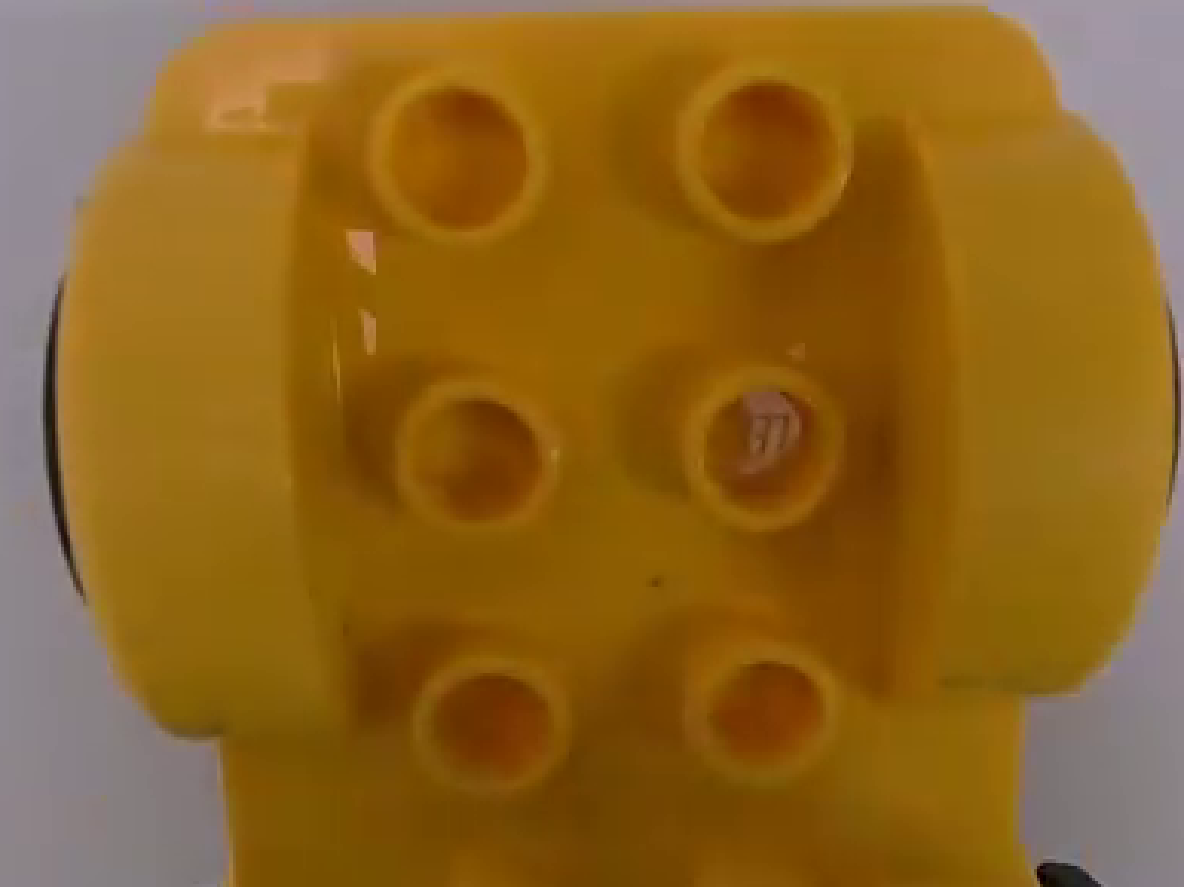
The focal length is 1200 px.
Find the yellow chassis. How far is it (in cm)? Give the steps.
Location: (613, 536)
Edge pixels: (96, 620), (1130, 620)
Span in pixels = 1130 - 96 = 1034 px
Physical span: about 5.7 cm
Depth = focal length * physical span / span in pixels = 1200 * 5.7 / 1034 = 6.6 cm
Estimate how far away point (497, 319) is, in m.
0.07
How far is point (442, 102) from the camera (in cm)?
6.5
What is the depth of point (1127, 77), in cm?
9.5
